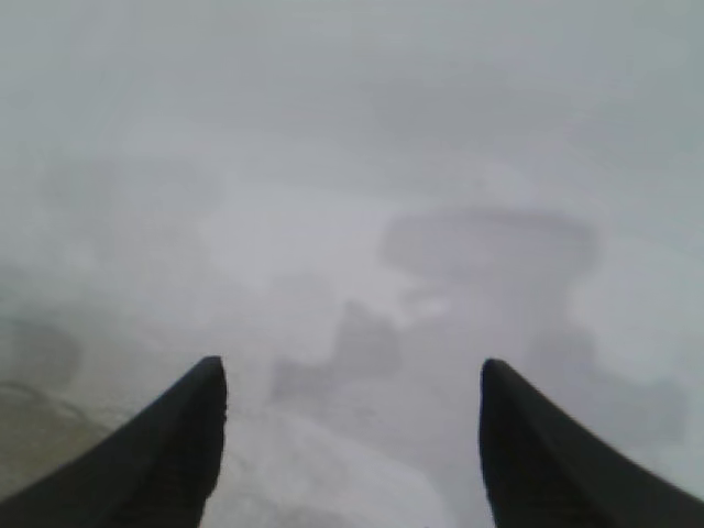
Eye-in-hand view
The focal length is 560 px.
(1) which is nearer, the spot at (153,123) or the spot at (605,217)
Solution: The spot at (605,217) is the nearer one.
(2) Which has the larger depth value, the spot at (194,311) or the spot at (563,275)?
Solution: The spot at (194,311) is further.
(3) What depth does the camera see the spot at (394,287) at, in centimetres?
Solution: 26.2 centimeters.
